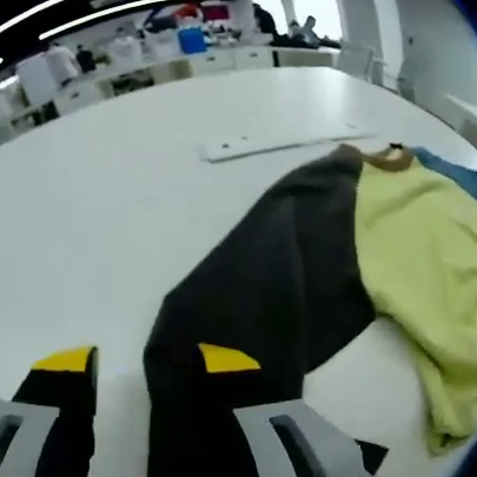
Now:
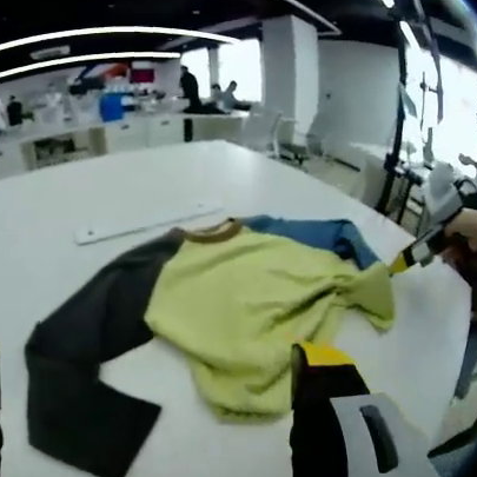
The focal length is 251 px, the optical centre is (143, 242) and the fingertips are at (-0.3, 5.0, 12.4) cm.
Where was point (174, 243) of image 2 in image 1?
[353, 164]
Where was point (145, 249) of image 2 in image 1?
[318, 168]
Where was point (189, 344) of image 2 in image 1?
[419, 327]
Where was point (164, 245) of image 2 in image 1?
[341, 166]
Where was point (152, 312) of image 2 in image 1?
[363, 264]
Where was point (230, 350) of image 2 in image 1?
[463, 341]
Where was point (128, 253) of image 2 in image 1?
[300, 173]
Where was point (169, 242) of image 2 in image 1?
[345, 162]
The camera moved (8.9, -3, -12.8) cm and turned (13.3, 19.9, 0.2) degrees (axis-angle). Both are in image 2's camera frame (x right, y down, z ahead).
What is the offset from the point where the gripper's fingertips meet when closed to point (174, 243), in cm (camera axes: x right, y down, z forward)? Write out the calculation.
Match in image 1: (353, 164)
Lens distortion: too large to triangulate
Depth: about 38.2 cm
Right of the camera = (x - centre x) * depth / focal length = (174 - 143) * 38.2 / 251 = 4.7 cm
Down from the camera = (y - centre y) * depth / focal length = (243 - 242) * 38.2 / 251 = 0.2 cm
Offset = (right, down, depth) - fingertips = (4.7, 0.2, 38.2) - (-0.3, 5.0, 12.4) = (5.0, -4.8, 25.8) cm
Would closing now pinch that exact spot? no
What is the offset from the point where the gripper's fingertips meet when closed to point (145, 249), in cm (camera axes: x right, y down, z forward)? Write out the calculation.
Match in image 1: (318, 168)
Lens distortion: too large to triangulate
Depth: about 37.8 cm
Right of the camera: about 0.3 cm
Down from the camera: about 0.9 cm
Offset = (right, down, depth) - fingertips = (0.3, 0.9, 37.8) - (-0.3, 5.0, 12.4) = (0.6, -4.1, 25.4) cm
Would closing now pinch that exact spot? no
